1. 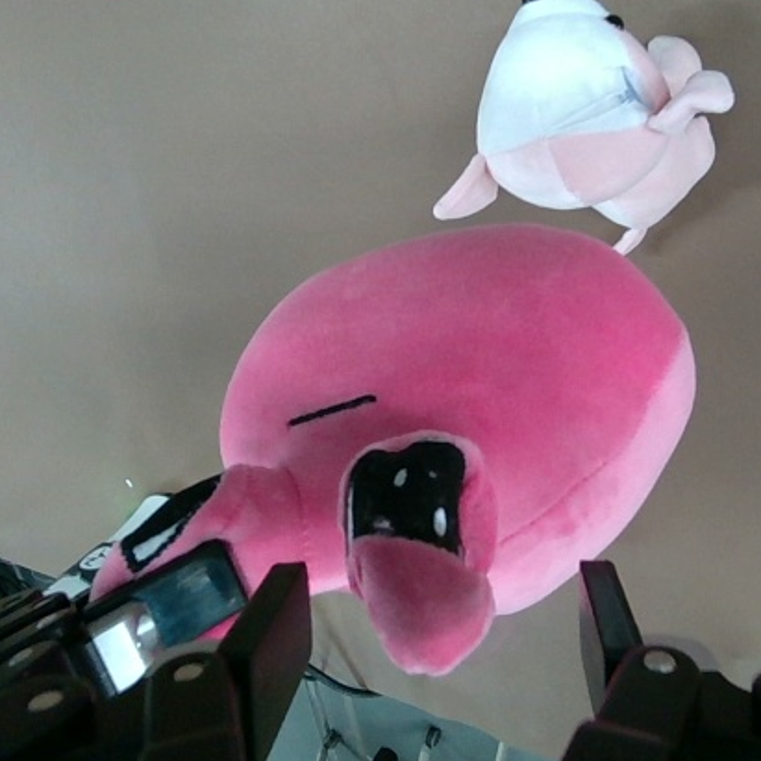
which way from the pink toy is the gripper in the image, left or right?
left
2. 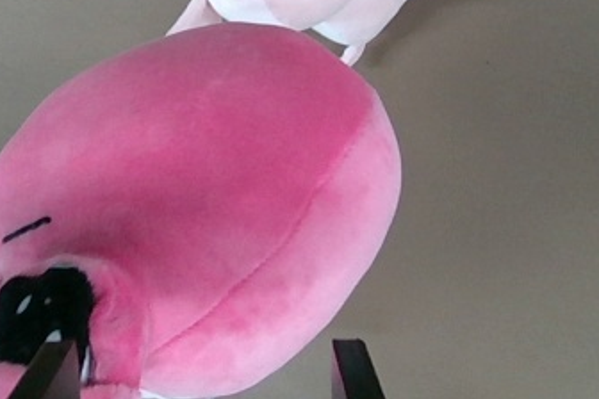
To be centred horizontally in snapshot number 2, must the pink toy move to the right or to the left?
right
